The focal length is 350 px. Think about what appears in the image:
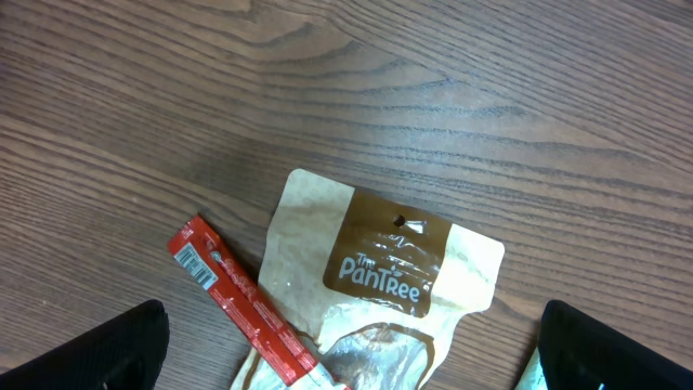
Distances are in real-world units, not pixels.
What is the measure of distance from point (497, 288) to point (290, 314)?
14.5cm

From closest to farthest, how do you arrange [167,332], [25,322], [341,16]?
[167,332], [341,16], [25,322]

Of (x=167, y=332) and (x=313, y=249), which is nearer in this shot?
(x=167, y=332)

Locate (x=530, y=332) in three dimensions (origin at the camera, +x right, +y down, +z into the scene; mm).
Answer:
(133, 99, 255)

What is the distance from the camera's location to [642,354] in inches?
2.58

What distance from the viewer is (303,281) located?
0.222m

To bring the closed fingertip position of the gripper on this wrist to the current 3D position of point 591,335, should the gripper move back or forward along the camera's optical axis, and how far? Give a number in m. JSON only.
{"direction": "back", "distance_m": 0.023}

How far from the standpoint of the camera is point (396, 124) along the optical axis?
0.749ft

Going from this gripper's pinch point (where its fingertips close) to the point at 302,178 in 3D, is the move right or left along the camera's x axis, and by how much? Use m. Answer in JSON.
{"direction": "left", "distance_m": 0.029}

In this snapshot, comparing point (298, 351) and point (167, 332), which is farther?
point (298, 351)

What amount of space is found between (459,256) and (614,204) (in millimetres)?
116

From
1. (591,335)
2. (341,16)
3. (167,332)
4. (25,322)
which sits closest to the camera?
(591,335)

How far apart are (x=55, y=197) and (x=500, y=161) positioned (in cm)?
29.7

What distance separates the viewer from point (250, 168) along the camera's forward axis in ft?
0.758

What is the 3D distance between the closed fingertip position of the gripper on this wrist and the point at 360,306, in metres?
0.128

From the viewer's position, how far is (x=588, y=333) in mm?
73

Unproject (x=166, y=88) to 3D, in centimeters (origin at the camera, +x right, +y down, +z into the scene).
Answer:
(-11.5, -6.9, 22.2)

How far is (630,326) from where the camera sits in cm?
25.5

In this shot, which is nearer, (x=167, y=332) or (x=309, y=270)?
(x=167, y=332)

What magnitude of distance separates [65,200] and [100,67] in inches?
3.58

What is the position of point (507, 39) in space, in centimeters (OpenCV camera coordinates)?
(10.1, -9.9, 22.1)

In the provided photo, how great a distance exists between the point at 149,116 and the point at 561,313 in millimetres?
240

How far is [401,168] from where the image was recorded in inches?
9.18

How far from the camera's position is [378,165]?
0.763 feet

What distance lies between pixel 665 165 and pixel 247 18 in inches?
11.50

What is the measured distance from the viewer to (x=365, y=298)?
217 mm

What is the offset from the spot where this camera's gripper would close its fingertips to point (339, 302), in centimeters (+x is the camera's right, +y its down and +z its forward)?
(-0.4, 3.2, 12.3)
